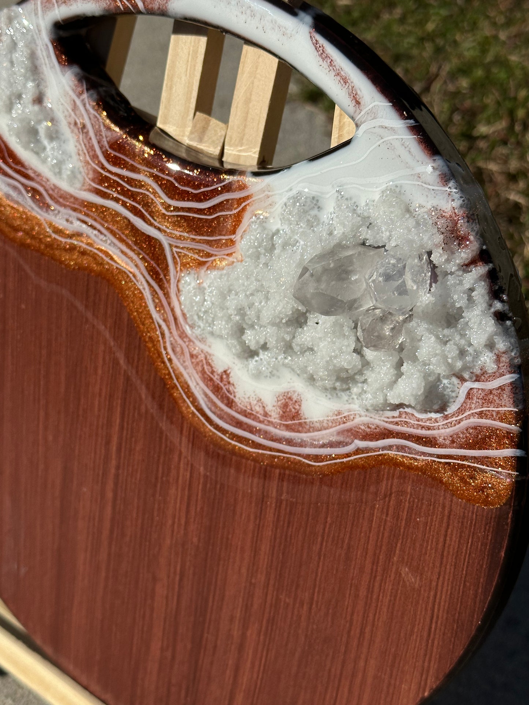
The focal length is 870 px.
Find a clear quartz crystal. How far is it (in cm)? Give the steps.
Position in the image: (337, 280)
Opposite edges: (301, 303), (383, 250)
Apparent size = √((383 - 301)² + (303 - 250)²) = 98 px
Actual size ≈ 3.8 cm
Distance from the camera = focal length × actual size / apparent size = 870 × 3.8 / 98 = 33.7 cm
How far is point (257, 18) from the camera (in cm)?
34.3
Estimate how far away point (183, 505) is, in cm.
39.0
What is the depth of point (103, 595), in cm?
41.4
